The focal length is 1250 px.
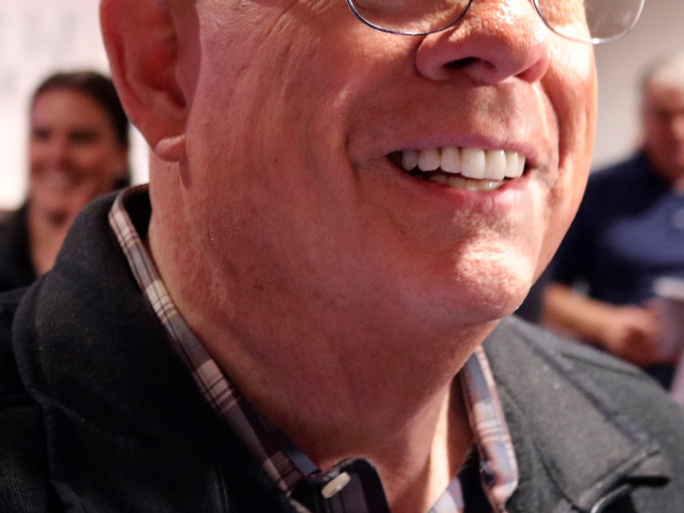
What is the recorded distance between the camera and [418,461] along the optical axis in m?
1.07

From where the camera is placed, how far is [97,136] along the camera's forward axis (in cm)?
260

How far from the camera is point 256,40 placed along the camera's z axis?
0.94 metres

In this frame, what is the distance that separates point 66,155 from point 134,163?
1580 millimetres

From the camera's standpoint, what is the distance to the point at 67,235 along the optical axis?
107 centimetres

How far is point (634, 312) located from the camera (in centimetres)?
328

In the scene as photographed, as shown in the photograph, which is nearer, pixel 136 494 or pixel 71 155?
pixel 136 494

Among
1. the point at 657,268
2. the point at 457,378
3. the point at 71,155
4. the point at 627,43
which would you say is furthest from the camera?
the point at 627,43

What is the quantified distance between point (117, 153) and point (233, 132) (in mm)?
1746

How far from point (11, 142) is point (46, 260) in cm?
200

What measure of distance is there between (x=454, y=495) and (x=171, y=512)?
0.27m

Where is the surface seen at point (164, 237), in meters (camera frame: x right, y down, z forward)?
(-0.15, -0.02, 1.04)

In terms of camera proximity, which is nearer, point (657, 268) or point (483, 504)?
point (483, 504)

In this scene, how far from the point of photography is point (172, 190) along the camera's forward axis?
1.02m

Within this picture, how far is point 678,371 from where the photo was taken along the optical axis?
10.1 ft

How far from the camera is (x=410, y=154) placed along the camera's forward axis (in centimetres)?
92

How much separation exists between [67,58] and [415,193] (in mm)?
3539

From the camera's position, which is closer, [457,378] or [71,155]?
[457,378]

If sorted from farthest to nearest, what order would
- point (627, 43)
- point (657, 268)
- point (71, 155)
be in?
point (627, 43) → point (657, 268) → point (71, 155)

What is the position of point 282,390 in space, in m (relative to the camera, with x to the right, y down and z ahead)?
(-0.05, 0.10, 0.99)

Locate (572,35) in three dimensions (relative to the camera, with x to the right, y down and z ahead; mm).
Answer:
(189, -181, 1009)

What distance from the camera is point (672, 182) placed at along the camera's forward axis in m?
3.48

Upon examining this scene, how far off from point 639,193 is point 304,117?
268 centimetres
